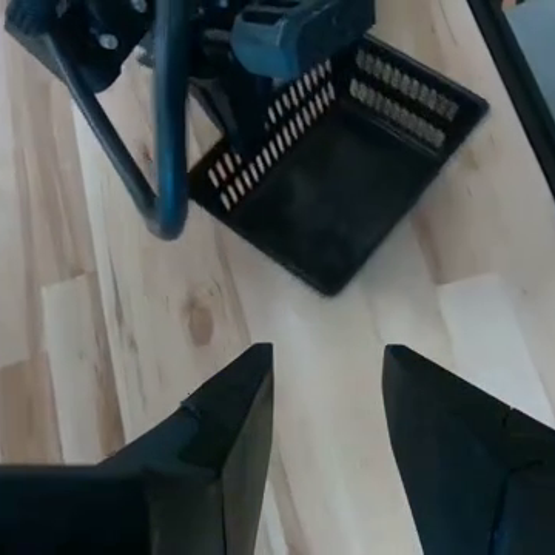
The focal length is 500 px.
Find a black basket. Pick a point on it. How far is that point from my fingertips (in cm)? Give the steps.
Where the fingertips would meet: pixel (338, 369), depth ≈ 11.0 cm
Black basket: pixel (372, 121), depth ≈ 35.7 cm
Forward = object depth - fingertip depth = 35.7 - 11.0 = 24.7 cm
Right of the fingertips ≈ 4.7 cm
Down from the fingertips ≈ -13.4 cm
Straight-line distance = √(forward² + right² + down²) = √(24.7² + 4.7² + (-13.4)²) = 28.5 cm
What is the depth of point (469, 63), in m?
0.374
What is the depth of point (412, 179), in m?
0.345
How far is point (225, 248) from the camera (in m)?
0.359
